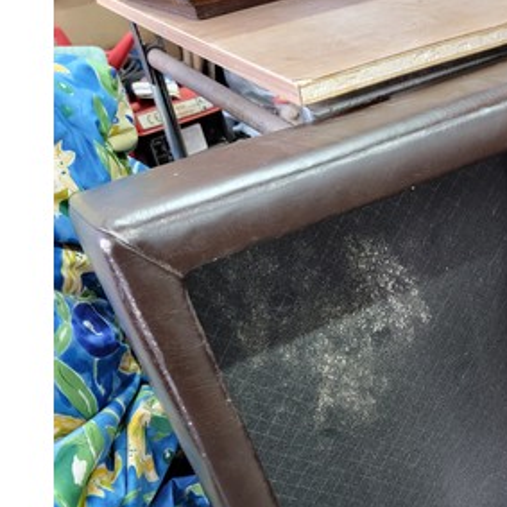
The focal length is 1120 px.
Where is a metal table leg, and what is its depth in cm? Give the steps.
Location: (162, 101)
Opposite edges: (133, 24), (181, 158)
Span in the image = sqrt((181 - 133)^2 + (158 - 24)^2) = 142 px
Physical span: about 19.4 cm
Depth = focal length * physical span / span in the image = 1120 * 19.4 / 142 = 153.0 cm
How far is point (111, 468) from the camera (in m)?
1.250
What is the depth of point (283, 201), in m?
0.929
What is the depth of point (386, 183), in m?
0.964
